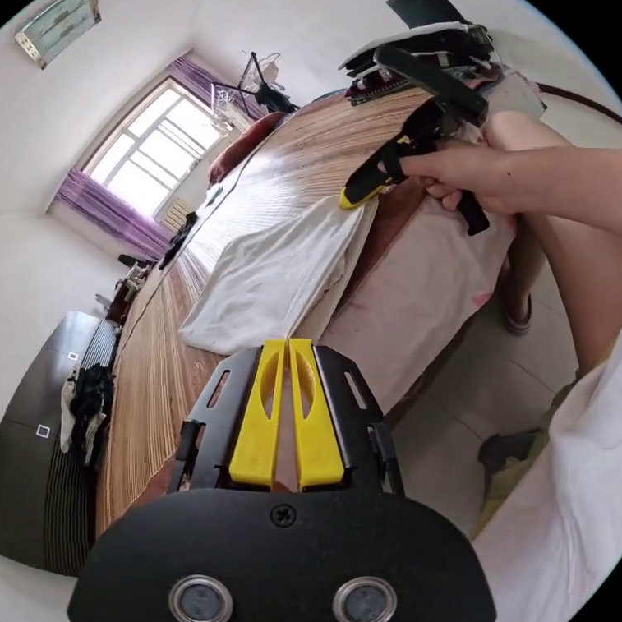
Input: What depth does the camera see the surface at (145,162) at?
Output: Approximately 3.65 m.
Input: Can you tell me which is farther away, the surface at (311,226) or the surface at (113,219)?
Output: The surface at (113,219).
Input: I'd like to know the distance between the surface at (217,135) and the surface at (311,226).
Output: Approximately 5.62 m.
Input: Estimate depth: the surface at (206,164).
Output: Approximately 4.22 m.
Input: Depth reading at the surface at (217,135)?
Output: Approximately 4.12 m.
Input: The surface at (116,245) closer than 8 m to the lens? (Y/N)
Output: Y.
